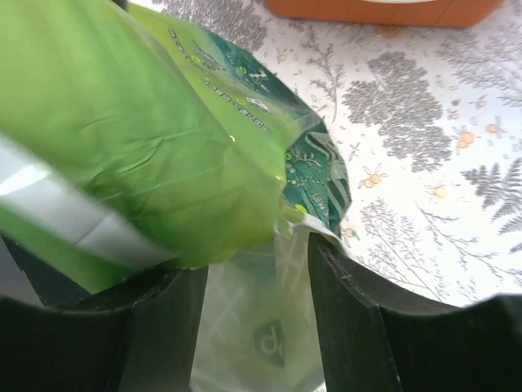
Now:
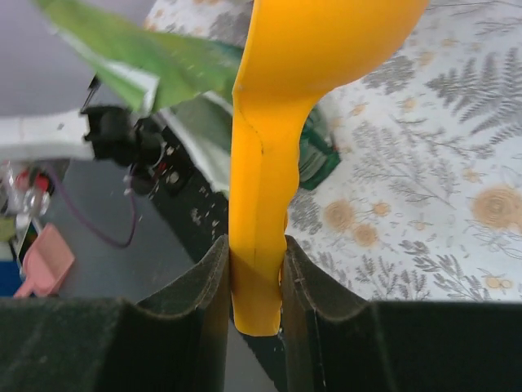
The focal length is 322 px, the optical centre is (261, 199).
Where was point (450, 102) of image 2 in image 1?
[489, 205]
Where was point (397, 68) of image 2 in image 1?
[430, 141]
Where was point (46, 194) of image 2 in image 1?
out of view
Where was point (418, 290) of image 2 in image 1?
out of view
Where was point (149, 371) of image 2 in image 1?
on the gripper
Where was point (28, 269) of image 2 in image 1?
out of view
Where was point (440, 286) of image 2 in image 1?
out of view
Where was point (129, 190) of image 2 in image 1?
out of view
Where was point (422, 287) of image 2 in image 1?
out of view
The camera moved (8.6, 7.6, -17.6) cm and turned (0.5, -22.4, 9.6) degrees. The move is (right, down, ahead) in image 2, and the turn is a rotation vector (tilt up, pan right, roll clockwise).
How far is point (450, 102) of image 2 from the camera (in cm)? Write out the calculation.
Same point in image 1: (489, 205)
Lens distortion: small
Corrected for the turn = (489, 205) rotated by (-0.5, 22.4, -9.6) degrees = (766, 139)
Shift in x = 766 - 450 = 316 px
Pixels from centre = 766 - 261 = 505 px
Depth = (focal length * move right - pixels from centre * move ahead) / shift = (322 * 8.6 - 505 * (-17.6)) / 316 = (2769.2 - (-8888)) / 316 = 11657.2 / 316 = 36.9 cm
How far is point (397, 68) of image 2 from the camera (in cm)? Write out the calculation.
Same point in image 1: (430, 141)
Lens distortion: small
Corrected for the turn = (430, 141) rotated by (-0.5, 22.4, -9.6) degrees = (625, 73)
Shift in x = 625 - 397 = 228 px
Pixels from centre = 625 - 261 = 364 px
Depth = (focal length * move right - pixels from centre * move ahead) / shift = (322 * 8.6 - 364 * (-17.6)) / 228 = (2769.2 - (-6406.4)) / 228 = 9175.6 / 228 = 40.2 cm
